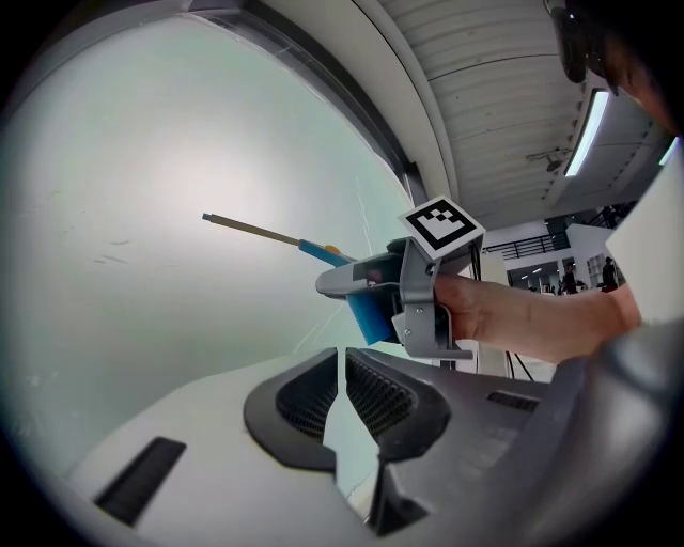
Is the point at <323, 315> less than 600 mm out from the lens? Return a boolean. true
Is the point at <278, 185> less than 140 mm out from the lens? Return a boolean. false
Is the point at <450, 355> less than 200 mm out from the lens? Return a boolean. true
Is the point at <354, 282> less than 90 mm out from the lens? Return a boolean. false
Is the point at <462, 254> less than 300 mm out from the lens? Return a boolean. true
Is the point at <262, 332> less than 400 mm out from the lens? Return a boolean. true
What's the range from the camera to the point at <374, 310>? Answer in a sentence. The depth of the point at <374, 310> is 181 mm.
How far off is the point at <323, 315> from the point at <278, 185>? Answer in a sentence. The distance separating the point at <278, 185> and the point at <323, 315> is roughly 221 mm.
